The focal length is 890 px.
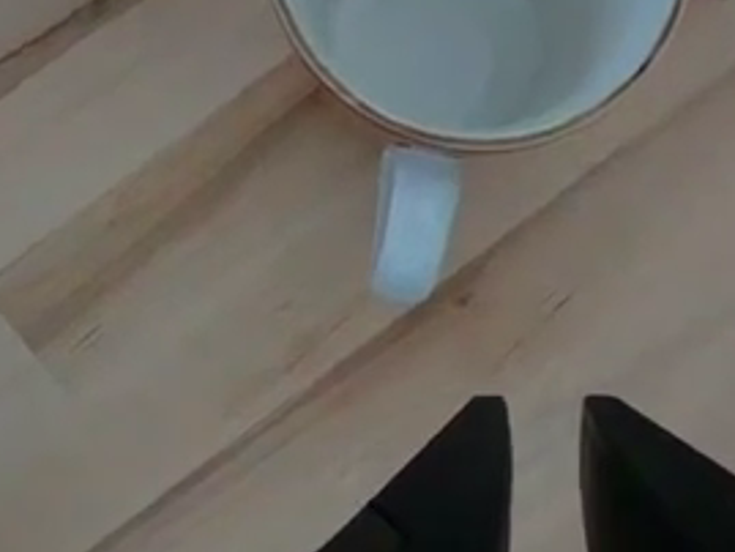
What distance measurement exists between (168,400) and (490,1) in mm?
176

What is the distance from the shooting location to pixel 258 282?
0.308 meters

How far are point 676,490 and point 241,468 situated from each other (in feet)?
0.822

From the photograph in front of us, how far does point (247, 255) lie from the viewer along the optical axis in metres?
0.307

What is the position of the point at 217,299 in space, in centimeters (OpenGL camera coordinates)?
(-5.0, -0.8, -30.8)

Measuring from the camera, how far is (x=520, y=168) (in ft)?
1.007

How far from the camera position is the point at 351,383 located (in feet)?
1.017

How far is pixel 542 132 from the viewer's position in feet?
0.623

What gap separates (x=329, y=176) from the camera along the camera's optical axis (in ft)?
1.006

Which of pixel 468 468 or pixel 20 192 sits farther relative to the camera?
pixel 20 192

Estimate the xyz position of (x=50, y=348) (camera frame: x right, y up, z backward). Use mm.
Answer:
(-104, -24, -308)

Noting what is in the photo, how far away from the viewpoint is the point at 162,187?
0.306m

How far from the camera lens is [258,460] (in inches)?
12.23

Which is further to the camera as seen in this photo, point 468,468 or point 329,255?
point 329,255

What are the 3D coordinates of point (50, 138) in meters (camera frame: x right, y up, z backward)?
(-0.103, 0.045, -0.305)

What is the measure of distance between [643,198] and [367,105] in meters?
0.155

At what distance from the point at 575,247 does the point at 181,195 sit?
0.136 m

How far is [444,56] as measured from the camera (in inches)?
11.99

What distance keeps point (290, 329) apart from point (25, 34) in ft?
0.424

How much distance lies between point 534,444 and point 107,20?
204mm
